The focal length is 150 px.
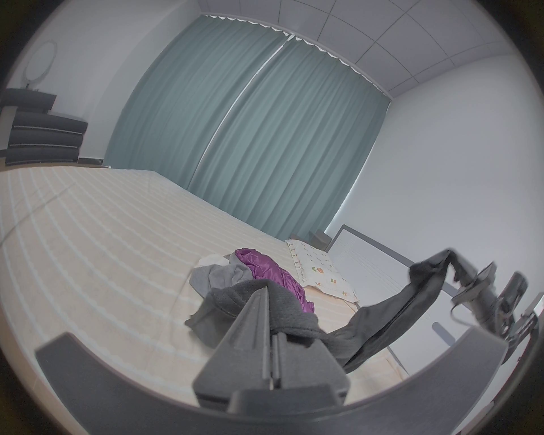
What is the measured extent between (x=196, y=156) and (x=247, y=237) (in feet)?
3.813

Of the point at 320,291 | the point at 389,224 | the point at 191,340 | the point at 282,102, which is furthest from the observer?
the point at 282,102

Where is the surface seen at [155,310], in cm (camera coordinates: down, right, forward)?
(22.7, -28.2, 26.0)

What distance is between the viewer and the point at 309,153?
1.567m

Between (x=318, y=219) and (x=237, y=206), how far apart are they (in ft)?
3.220

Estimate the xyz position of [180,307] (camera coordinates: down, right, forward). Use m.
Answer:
(0.239, -0.243, 0.313)

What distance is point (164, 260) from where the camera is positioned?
0.423m

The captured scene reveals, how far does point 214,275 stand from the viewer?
0.428m

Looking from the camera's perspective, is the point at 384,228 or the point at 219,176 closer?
the point at 384,228

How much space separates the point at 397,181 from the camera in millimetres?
1001

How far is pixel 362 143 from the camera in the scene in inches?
61.30

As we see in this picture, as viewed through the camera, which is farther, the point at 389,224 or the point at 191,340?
the point at 389,224

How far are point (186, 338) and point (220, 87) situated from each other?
2.137 metres

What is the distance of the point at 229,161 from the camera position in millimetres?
1532

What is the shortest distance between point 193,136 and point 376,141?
2.256m

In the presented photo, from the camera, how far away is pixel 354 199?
4.961 ft

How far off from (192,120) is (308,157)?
55.98 inches

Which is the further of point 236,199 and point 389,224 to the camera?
point 236,199

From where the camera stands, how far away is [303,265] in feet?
3.086

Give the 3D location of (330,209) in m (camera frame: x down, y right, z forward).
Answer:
(-0.097, 0.734, 1.746)

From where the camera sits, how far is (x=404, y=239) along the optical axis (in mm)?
747

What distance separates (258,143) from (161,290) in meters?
1.567

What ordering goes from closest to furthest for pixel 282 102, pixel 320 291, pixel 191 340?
pixel 191 340, pixel 320 291, pixel 282 102
